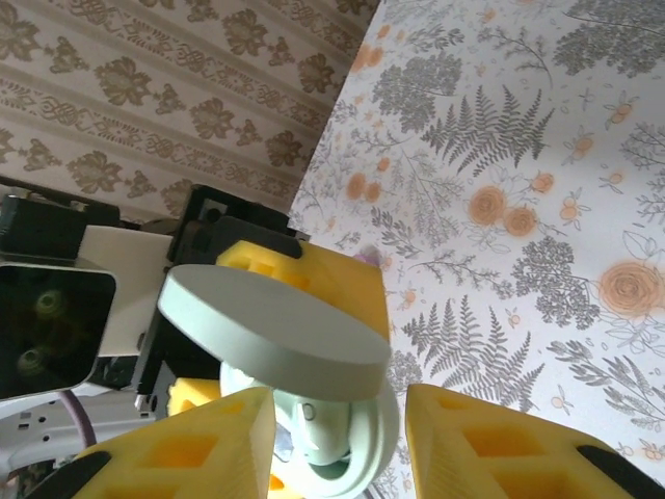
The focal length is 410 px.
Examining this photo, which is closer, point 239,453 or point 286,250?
point 239,453

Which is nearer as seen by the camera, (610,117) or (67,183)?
(610,117)

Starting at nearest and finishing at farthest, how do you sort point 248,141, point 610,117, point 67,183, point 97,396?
point 610,117 → point 97,396 → point 67,183 → point 248,141

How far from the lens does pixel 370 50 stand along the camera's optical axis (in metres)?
0.623

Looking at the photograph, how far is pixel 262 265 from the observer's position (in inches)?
5.07

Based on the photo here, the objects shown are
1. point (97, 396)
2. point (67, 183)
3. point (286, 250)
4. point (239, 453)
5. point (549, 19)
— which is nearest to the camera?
point (239, 453)

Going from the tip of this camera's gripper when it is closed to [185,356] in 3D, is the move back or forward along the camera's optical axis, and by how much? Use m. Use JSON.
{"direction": "forward", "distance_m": 0.064}

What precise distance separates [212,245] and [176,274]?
5.1 cm

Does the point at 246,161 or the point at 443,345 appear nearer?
the point at 443,345

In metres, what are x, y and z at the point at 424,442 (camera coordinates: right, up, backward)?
(0.017, -0.037, -0.077)

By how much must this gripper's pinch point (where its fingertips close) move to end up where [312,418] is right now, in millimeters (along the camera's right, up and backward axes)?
(-7, -4, -2)

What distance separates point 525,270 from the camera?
36.3cm

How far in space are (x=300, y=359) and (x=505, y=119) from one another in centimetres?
41.2

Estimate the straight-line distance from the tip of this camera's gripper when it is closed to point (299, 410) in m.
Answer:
0.011

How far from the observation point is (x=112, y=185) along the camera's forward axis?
628 millimetres

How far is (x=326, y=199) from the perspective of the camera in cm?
63.1

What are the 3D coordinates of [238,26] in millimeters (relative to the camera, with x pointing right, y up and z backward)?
(-149, 341, -617)

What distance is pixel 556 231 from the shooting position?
349mm

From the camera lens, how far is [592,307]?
31.5cm

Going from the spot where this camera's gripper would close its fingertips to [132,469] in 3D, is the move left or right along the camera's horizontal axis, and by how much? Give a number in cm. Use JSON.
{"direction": "left", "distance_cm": 3.1}

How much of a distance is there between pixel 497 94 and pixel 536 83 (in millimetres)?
42

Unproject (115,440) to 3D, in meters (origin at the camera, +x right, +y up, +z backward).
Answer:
(-0.037, -0.032, -0.067)

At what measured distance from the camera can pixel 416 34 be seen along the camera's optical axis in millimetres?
545

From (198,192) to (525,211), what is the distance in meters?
0.313

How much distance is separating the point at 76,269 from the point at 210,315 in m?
0.074

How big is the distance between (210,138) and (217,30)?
0.532 ft

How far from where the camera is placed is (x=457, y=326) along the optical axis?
40.6 cm
